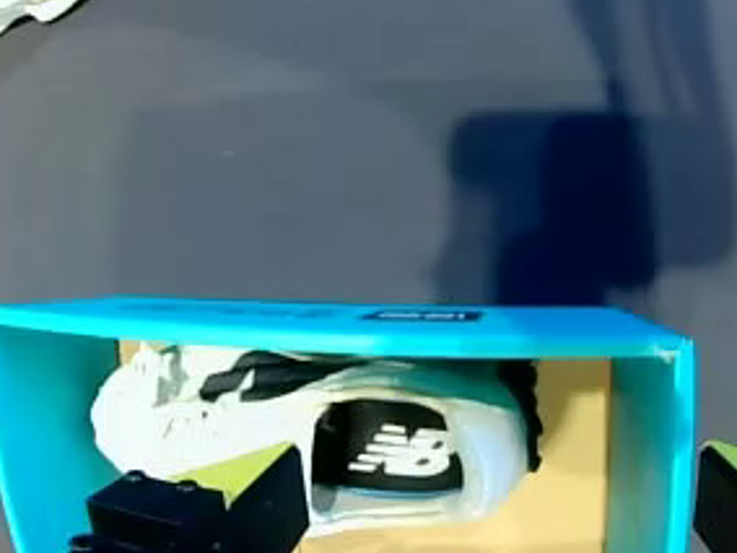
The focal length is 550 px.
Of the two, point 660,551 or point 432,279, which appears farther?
point 432,279

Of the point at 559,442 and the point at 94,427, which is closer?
the point at 559,442

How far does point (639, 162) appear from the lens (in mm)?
303

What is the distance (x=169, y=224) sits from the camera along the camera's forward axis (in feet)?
1.281

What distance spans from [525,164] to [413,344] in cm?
17.3

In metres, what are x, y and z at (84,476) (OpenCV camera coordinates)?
(-0.216, 0.144, 0.346)

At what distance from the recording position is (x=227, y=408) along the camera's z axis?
27.8cm

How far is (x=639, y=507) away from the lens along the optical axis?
22.5 cm

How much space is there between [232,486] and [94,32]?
0.473 m

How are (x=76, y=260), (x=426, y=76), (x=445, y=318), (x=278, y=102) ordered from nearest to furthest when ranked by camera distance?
1. (x=445, y=318)
2. (x=426, y=76)
3. (x=278, y=102)
4. (x=76, y=260)

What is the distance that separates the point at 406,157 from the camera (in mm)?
343

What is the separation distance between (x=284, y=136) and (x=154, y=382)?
0.181 metres

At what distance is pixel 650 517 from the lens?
0.203m

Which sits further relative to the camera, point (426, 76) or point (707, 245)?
point (426, 76)

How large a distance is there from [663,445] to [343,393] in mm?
143

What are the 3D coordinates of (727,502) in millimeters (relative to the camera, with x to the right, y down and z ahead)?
(67, 46, 84)

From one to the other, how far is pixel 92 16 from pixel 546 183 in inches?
16.90

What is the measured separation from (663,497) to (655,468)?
17 millimetres

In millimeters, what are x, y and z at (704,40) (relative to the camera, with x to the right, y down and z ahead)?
(216, -159, 289)

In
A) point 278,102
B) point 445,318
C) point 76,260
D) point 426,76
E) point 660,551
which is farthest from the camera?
point 76,260

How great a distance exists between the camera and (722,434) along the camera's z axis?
0.289 m

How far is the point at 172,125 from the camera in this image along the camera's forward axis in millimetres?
392

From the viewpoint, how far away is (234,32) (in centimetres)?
37.9
